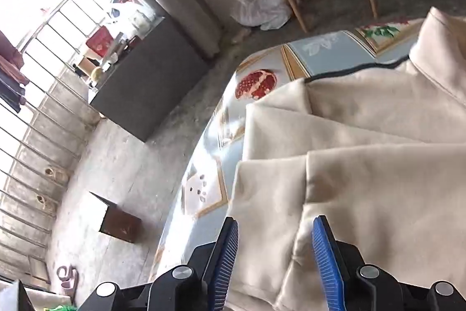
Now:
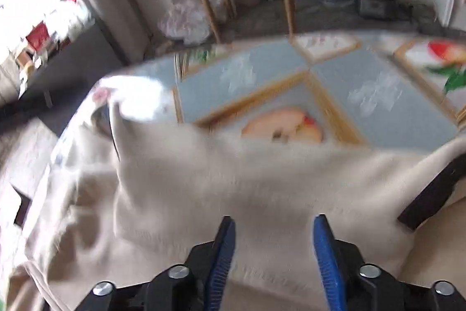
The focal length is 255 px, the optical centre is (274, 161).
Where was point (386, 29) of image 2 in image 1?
[459, 2]
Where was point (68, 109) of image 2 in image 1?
[143, 108]
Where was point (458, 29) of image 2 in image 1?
out of view
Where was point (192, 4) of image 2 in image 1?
out of view
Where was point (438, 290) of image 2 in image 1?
on the gripper
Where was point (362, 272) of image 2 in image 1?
on the gripper
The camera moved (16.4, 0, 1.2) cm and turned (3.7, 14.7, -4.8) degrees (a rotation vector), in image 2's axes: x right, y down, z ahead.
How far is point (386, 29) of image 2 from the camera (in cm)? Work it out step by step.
In image 1: (459, 2)
Lens distortion: too large to triangulate
Depth by eye ≈ 100.9 cm
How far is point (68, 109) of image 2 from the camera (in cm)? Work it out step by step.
In image 1: (143, 108)
Lens distortion: too large to triangulate
Depth by eye ≈ 98.2 cm
